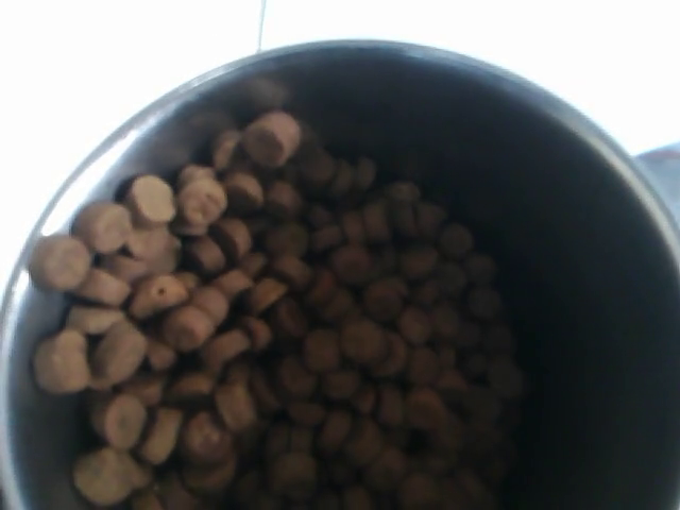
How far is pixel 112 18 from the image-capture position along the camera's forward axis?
13.08 inches

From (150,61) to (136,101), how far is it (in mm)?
31

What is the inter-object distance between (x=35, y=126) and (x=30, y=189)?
1.42 inches

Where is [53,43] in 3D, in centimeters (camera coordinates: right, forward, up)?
(-16.1, 29.9, 10.8)

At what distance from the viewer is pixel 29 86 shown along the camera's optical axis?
11.47 inches

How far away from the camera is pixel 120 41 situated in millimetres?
342

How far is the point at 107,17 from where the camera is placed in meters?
0.329

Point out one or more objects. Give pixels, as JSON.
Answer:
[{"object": "lifted steel mug", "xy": [595, 267]}, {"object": "kibble", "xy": [267, 340]}]

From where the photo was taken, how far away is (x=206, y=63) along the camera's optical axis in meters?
0.427

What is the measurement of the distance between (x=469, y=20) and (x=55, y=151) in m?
0.285

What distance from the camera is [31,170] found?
0.998 feet

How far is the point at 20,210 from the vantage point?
30.3 centimetres

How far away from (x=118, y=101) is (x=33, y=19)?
7.4 cm

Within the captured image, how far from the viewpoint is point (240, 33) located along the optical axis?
456mm

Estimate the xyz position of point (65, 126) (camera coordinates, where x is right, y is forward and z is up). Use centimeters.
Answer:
(-16.5, 31.9, 6.4)
